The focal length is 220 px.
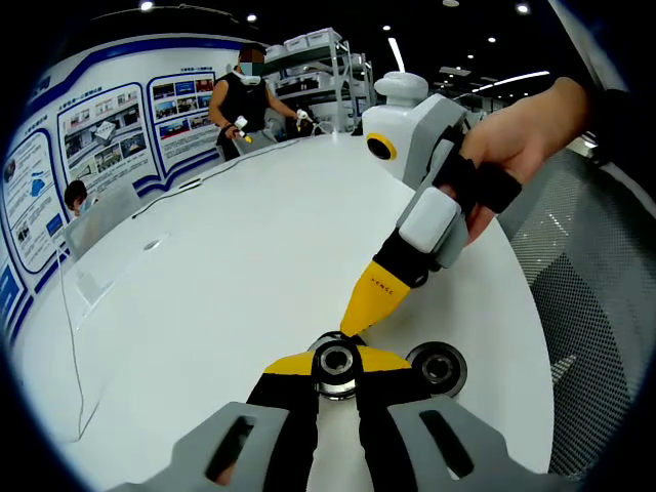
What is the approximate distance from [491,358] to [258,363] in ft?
0.563

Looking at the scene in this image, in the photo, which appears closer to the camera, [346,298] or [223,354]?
[223,354]

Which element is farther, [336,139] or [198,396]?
[336,139]

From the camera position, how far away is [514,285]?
0.159 m

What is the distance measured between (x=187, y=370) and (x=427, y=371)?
0.179 meters

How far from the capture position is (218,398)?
112 millimetres

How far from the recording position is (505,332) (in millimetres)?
124

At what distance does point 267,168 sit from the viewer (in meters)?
0.691

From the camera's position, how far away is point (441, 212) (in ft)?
0.314

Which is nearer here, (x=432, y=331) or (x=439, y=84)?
(x=432, y=331)

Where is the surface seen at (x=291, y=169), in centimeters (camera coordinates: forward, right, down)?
(60.6, -12.1, -24.2)

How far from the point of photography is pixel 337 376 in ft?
0.359

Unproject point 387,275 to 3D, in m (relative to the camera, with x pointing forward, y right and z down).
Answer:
(0.113, 0.030, 0.013)

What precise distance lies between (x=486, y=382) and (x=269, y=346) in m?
0.162

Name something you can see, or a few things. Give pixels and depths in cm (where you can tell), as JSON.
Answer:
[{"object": "wheel", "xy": [335, 360], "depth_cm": 12.0}, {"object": "mesh chair", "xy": [595, 236]}]

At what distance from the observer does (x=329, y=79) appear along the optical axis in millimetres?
1918

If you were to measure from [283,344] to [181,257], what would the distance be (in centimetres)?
23.5

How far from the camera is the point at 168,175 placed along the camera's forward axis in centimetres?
161.9
